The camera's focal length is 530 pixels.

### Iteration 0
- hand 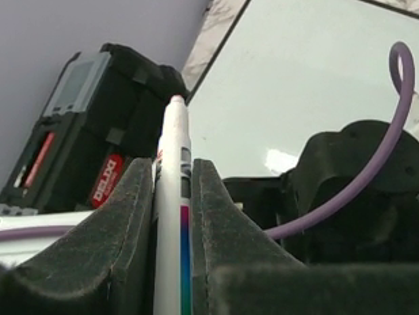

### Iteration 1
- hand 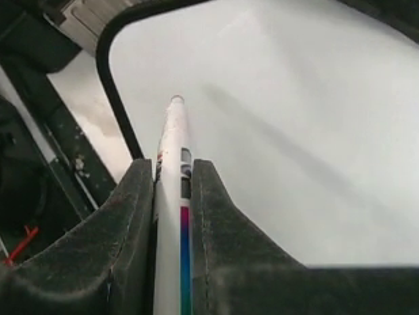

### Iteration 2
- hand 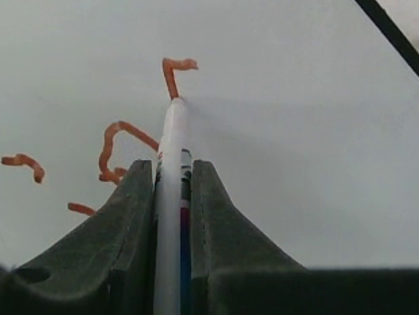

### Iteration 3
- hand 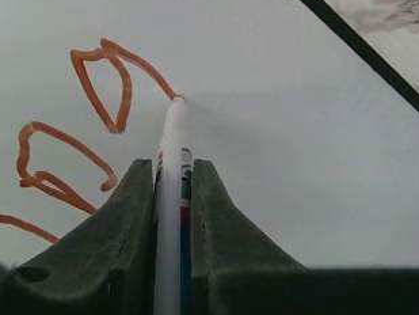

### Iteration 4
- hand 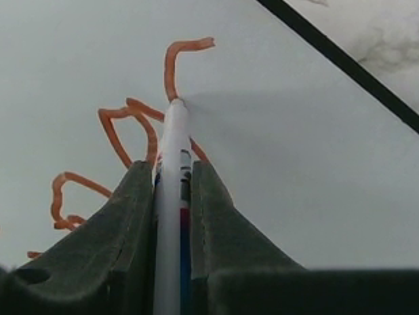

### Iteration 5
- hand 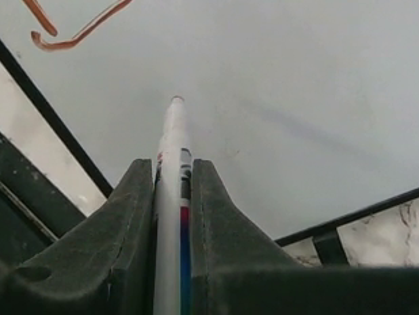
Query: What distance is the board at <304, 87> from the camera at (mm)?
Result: 226 millimetres
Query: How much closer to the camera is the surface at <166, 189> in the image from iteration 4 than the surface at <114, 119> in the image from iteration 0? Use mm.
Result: 632 millimetres
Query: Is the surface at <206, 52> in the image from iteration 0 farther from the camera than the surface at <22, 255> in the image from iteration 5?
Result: yes
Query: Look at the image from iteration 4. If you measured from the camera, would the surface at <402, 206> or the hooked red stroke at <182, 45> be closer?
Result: the hooked red stroke at <182, 45>
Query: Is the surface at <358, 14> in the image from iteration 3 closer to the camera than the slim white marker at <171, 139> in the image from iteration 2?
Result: no
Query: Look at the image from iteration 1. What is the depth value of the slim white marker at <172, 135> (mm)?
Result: 156 millimetres
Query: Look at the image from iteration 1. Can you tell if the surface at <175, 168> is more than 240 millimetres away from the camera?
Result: no
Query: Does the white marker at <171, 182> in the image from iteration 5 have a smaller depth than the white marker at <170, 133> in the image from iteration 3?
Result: yes
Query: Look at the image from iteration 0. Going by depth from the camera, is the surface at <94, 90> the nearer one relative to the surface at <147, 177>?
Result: no
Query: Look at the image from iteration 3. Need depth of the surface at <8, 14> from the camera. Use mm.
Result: 155 millimetres
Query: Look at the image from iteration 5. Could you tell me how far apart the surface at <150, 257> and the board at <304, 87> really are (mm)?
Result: 134 millimetres
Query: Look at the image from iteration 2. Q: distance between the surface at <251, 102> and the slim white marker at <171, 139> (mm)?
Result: 48 millimetres
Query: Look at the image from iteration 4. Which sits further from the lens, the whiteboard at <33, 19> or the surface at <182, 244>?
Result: the whiteboard at <33, 19>
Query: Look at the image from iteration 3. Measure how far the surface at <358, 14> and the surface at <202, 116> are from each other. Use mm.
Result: 157 millimetres
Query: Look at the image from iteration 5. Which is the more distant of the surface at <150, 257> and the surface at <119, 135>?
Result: the surface at <119, 135>
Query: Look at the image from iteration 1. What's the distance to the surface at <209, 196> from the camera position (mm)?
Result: 119 millimetres
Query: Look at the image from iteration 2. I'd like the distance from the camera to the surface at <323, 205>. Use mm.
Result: 225 millimetres
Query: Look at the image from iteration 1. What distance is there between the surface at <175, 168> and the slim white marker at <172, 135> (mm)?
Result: 21 millimetres
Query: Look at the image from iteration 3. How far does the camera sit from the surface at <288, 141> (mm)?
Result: 208 millimetres
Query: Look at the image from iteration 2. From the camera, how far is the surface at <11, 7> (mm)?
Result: 162 millimetres
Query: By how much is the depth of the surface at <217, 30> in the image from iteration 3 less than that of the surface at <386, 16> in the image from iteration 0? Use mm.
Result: 408 millimetres
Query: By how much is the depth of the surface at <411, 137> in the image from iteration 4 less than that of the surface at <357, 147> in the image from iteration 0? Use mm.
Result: 101 millimetres
